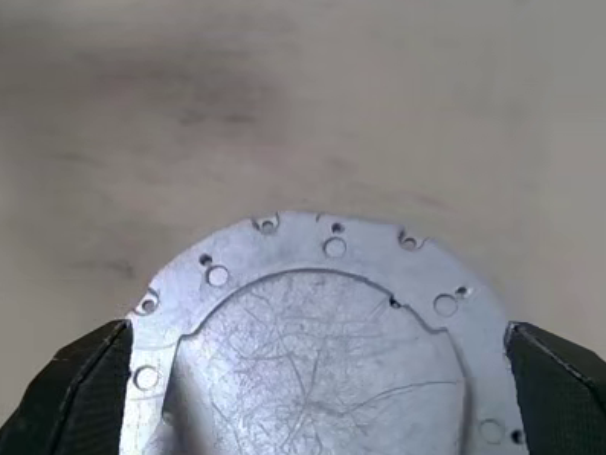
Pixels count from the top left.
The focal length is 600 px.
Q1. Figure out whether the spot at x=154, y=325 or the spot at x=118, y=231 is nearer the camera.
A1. The spot at x=154, y=325.

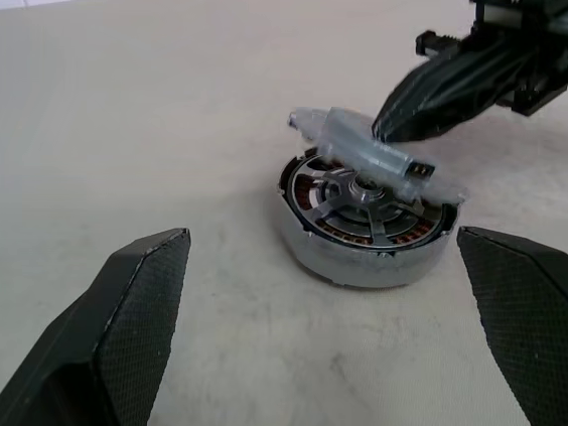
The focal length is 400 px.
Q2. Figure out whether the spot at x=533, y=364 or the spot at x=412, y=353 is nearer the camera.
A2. The spot at x=533, y=364.

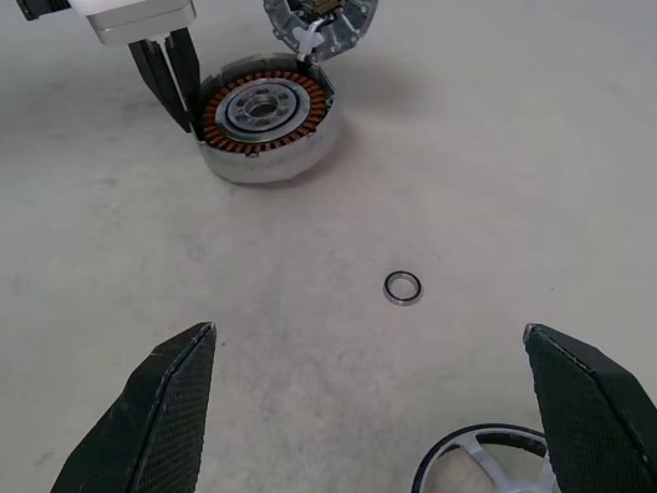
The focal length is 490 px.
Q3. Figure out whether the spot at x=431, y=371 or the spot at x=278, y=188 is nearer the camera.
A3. The spot at x=431, y=371.

